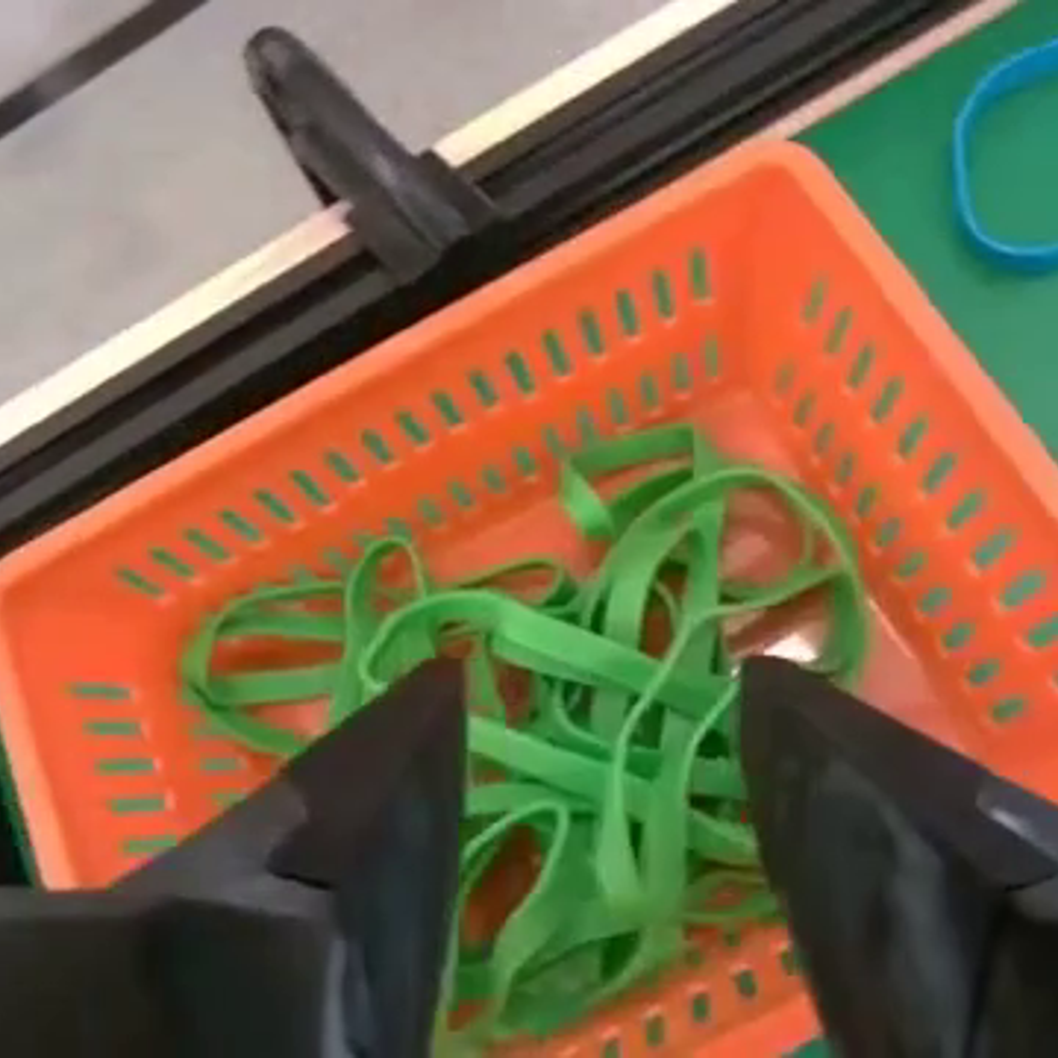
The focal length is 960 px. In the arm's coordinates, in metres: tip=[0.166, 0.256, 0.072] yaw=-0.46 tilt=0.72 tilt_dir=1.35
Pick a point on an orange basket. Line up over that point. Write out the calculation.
Orange basket: at (730, 312)
Where the gripper would land: (635, 752)
Offset right in the image ≈ 0.021 m
Offset up in the image ≈ 0.077 m
Image right, in the arm's axes = (cos(yaw), sin(yaw)) = (cos(-0.46), sin(-0.46)) = (0.896, -0.444)
Image up, in the arm's axes = (-sin(yaw), cos(yaw)) = (0.444, 0.896)
Move = offset right × image right + offset up × image up = 0.021 × (0.896, -0.444) + 0.077 × (0.444, 0.896) = (0.053, 0.060) m
Goal = tip + move = (0.166, 0.256) + (0.053, 0.060) = (0.219, 0.316) m
Length of the move = √(0.053² + 0.060²) = 0.080 m
Already lined up (within 0.02 m)? 0.080 ≥ 0.02, so no
